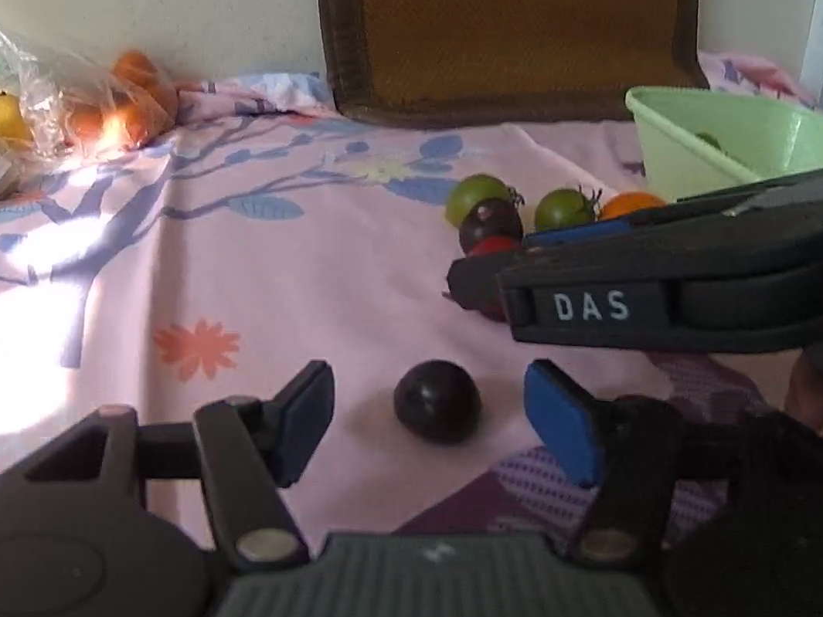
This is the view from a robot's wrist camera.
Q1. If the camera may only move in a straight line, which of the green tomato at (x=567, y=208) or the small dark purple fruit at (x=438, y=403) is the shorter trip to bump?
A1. the small dark purple fruit

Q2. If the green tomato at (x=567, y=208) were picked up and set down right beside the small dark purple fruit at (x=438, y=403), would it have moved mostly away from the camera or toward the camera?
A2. toward the camera

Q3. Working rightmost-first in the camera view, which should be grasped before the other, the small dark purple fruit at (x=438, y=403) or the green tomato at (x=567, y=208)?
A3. the green tomato

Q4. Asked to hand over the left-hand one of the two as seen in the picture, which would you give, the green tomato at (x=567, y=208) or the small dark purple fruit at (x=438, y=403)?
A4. the small dark purple fruit

